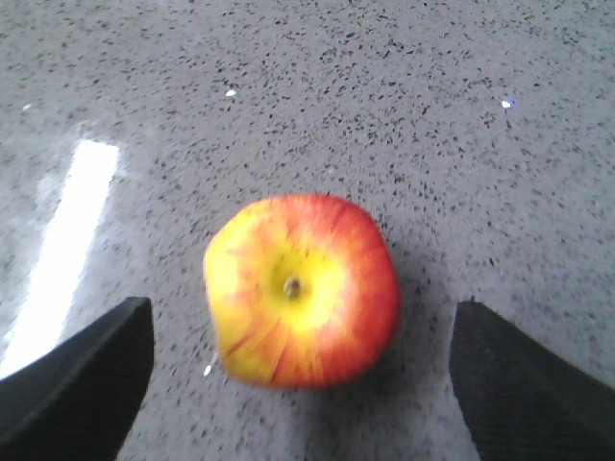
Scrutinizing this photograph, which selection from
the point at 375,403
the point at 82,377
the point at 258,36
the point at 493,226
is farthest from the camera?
the point at 258,36

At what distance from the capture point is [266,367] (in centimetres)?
14.9

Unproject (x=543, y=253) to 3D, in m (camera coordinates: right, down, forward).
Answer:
(0.109, 0.018, 0.222)

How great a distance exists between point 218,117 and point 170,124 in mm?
24

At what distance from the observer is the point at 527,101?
242mm

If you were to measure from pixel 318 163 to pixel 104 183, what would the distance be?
0.102 metres

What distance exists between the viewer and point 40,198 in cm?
22.4

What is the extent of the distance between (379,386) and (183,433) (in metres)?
0.085

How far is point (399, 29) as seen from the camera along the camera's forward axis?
0.251m

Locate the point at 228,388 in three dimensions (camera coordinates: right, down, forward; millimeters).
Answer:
(-34, 75, 204)

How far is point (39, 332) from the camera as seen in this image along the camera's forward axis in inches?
8.27

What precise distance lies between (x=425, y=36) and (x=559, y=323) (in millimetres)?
155

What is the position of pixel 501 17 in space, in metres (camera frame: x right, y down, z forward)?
(0.103, -0.104, 0.254)

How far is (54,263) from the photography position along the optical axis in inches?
8.55

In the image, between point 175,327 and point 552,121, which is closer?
point 175,327

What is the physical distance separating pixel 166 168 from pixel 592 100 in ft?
0.705

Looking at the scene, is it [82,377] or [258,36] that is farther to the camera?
[258,36]

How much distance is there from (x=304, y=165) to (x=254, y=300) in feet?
0.311

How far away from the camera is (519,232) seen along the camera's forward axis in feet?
0.735

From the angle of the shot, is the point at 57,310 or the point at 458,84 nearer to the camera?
the point at 57,310

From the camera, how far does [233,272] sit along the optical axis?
0.154 m

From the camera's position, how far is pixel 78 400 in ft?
0.259

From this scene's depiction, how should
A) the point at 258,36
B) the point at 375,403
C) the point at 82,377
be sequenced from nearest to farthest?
the point at 82,377, the point at 375,403, the point at 258,36
